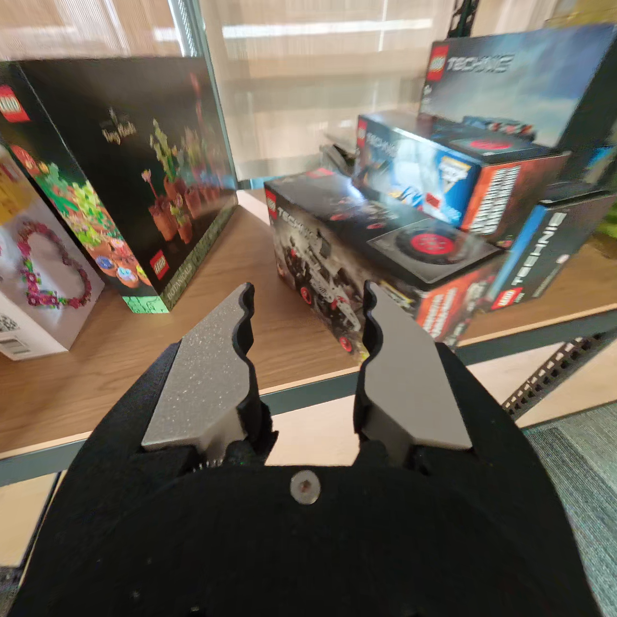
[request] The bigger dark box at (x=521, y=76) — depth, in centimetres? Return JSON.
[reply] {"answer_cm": 31.4}
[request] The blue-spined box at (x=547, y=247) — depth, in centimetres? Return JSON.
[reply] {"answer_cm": 27.8}
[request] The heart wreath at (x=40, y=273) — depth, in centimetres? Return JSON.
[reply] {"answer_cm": 30.4}
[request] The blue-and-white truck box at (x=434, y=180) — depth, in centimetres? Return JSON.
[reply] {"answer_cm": 24.3}
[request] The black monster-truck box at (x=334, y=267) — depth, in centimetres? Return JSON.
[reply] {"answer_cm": 24.8}
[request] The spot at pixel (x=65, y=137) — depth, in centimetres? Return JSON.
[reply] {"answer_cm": 22.1}
